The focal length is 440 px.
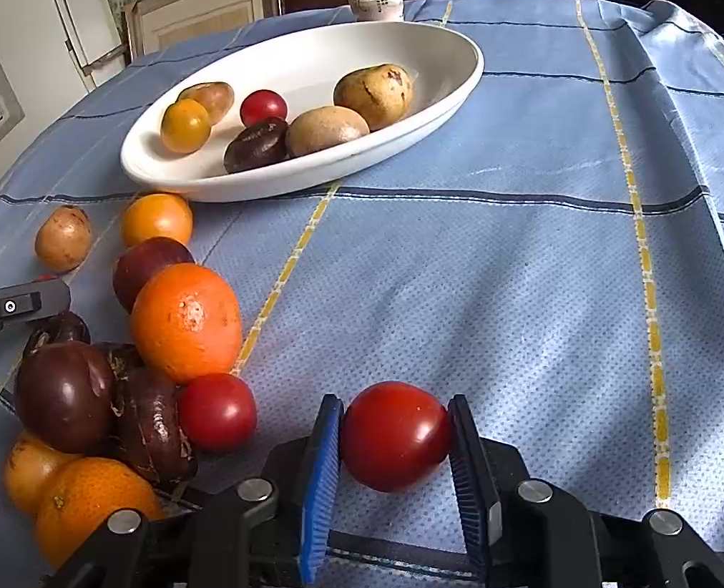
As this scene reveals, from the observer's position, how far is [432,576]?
0.106m

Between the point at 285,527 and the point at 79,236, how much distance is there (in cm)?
24.2

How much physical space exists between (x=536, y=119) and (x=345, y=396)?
0.211 metres

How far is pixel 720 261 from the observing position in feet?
0.454

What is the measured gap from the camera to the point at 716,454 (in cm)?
9.9

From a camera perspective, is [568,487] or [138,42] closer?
[568,487]

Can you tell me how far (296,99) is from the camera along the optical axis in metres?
0.325

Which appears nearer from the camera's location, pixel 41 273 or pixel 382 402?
pixel 382 402

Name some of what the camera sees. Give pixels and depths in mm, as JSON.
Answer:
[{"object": "orange", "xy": [187, 322], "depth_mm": 143}, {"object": "blue checked cloth", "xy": [537, 275], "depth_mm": 169}]

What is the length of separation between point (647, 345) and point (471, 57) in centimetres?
21.6

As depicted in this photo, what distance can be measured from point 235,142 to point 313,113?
52mm

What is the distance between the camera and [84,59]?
1192mm

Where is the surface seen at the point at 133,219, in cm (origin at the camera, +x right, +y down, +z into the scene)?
(-11.6, -3.7, 19.9)

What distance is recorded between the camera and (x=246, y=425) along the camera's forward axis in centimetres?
13.9

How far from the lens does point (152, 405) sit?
123 millimetres

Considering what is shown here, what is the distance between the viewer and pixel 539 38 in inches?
14.11

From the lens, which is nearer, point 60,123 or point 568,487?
point 568,487

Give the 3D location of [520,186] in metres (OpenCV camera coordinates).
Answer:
(0.080, -0.055, 0.209)
